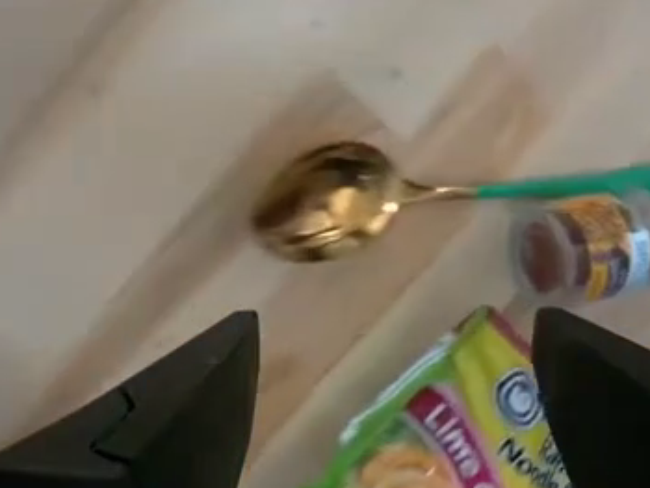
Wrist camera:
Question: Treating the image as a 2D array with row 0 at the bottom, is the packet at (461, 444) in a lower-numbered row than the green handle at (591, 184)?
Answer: Yes.

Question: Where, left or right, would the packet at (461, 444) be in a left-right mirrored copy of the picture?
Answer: Left.

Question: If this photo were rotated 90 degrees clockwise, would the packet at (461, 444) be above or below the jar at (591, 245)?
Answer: Above.

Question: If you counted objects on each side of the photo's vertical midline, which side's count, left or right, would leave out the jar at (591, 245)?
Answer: Left.

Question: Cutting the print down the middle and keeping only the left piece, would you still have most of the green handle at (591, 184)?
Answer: No.

